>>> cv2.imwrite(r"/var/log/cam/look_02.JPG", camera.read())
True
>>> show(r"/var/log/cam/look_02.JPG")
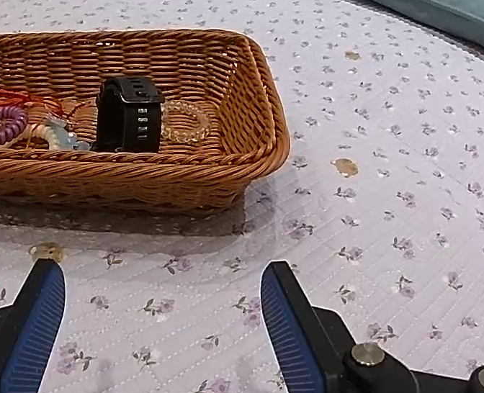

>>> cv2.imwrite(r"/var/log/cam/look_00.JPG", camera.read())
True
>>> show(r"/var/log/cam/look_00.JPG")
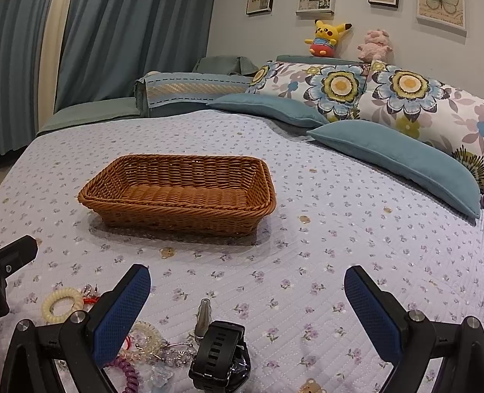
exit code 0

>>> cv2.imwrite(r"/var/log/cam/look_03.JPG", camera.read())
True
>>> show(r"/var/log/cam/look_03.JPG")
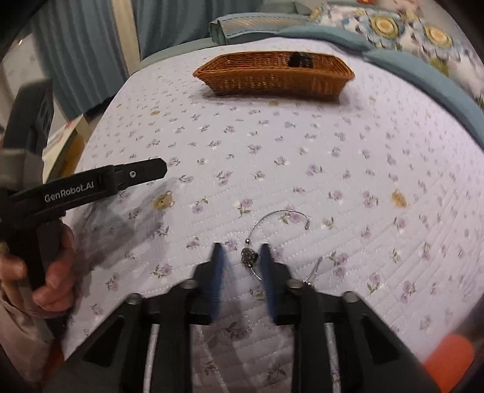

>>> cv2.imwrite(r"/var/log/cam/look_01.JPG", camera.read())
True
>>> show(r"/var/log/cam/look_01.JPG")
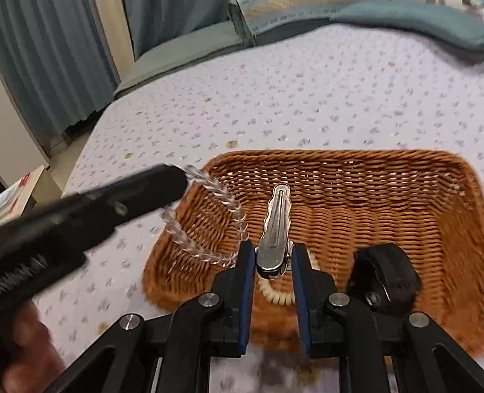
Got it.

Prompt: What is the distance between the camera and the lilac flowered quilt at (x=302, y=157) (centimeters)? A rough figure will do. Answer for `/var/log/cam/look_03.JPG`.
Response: Along the camera's viewing axis, the lilac flowered quilt at (x=302, y=157) is 19 cm out.

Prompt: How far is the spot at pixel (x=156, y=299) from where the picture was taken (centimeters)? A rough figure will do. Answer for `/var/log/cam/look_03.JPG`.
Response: The camera's distance to the spot at pixel (x=156, y=299) comes out to 7 cm.

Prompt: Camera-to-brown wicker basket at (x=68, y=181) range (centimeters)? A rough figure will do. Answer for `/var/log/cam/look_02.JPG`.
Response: From the lens, the brown wicker basket at (x=68, y=181) is about 24 cm away.

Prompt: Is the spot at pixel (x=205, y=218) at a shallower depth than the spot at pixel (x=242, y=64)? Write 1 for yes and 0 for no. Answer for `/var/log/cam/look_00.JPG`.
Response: 1

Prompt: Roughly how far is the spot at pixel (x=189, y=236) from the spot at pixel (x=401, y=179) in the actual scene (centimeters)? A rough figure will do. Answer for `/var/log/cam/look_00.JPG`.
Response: Straight-line distance, the spot at pixel (x=189, y=236) to the spot at pixel (x=401, y=179): 61 cm.

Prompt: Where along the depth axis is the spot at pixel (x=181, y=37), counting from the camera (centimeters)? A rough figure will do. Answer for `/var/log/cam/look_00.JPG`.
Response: The spot at pixel (x=181, y=37) appears at a camera distance of 196 cm.

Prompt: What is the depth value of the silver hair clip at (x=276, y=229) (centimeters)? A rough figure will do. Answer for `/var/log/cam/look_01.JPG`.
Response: Measured from the camera, the silver hair clip at (x=276, y=229) is 13 cm away.

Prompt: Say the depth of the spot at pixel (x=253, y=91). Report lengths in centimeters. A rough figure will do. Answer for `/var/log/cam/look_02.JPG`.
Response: As far as I can tell, the spot at pixel (x=253, y=91) is 30 cm from the camera.

